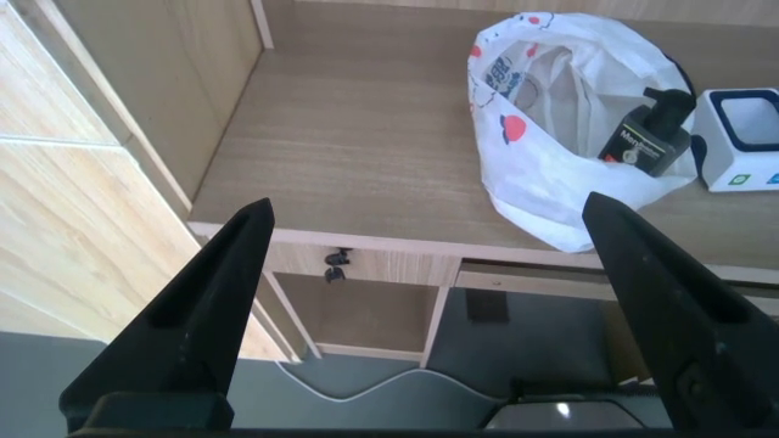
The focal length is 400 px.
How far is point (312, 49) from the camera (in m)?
0.618
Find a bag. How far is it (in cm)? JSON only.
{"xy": [564, 67], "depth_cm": 57.7}
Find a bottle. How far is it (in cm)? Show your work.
Pixel: (648, 144)
Edges: (627, 114), (683, 151)
Span in pixels = sqrt((683 - 627)^2 + (151 - 114)^2) = 67 px
Physical span ≈ 6.3 cm
Distance = focal length * physical span / span in pixels = 400 * 6.3 / 67 = 37.6 cm
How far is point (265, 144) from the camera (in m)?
0.507
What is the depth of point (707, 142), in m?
0.474
